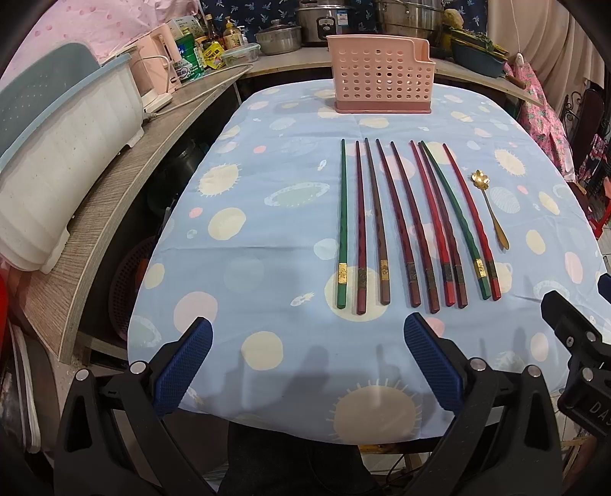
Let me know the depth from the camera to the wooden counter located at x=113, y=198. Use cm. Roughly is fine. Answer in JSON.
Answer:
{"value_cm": 23}
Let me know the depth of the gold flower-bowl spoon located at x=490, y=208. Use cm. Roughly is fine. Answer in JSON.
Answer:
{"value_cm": 22}
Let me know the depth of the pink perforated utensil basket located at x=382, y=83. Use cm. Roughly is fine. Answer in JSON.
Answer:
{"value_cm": 31}
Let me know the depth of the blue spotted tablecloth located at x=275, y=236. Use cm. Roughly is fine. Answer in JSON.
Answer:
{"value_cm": 24}
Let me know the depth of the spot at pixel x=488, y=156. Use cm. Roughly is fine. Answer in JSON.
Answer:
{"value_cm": 26}
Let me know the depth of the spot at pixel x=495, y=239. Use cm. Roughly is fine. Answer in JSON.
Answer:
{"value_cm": 19}
